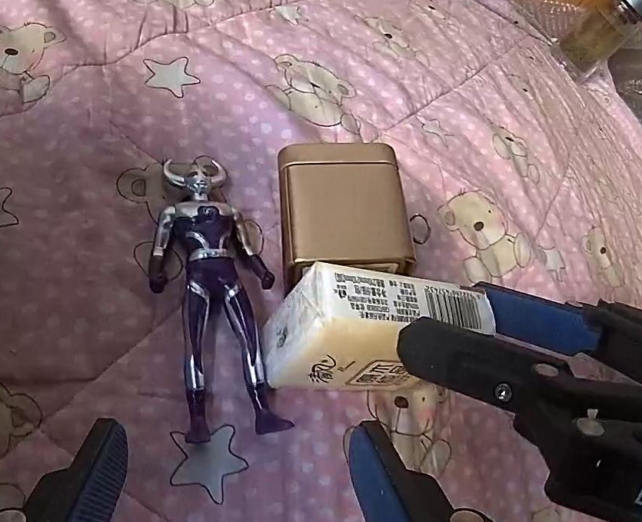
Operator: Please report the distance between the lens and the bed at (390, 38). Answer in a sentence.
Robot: Relative to the camera, the bed at (390, 38) sits at a depth of 348 millimeters.
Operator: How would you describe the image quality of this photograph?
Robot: Somewhat soft, with limited fine detail
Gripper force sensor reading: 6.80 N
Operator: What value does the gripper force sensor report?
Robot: 6.80 N
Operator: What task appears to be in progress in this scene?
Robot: Gripping or moving a wrapped packet
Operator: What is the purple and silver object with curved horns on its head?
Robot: It is a humanoid toy action figure.
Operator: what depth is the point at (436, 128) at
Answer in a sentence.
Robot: The picture puts the point at (436, 128) at a depth of 306 millimeters.
